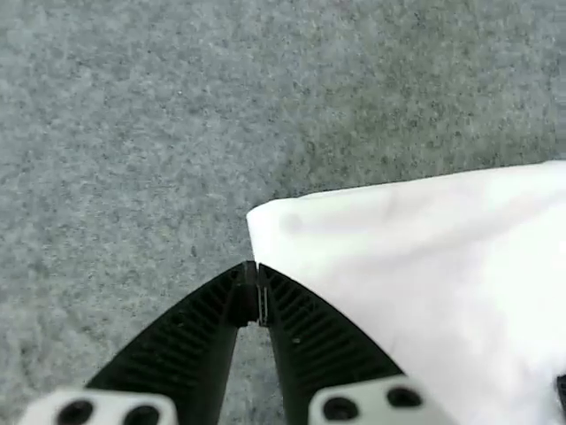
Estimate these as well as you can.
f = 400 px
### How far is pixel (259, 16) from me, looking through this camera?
It's 0.181 m away.

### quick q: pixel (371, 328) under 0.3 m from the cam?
yes

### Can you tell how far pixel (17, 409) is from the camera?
0.175 m.

